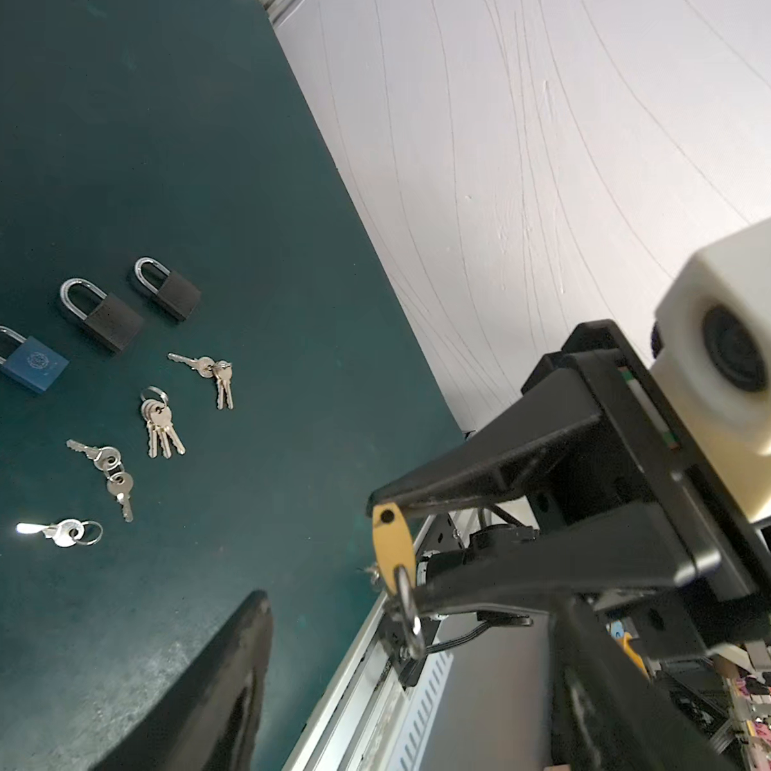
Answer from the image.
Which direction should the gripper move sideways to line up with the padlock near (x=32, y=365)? Left.
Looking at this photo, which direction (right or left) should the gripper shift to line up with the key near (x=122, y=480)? Left.
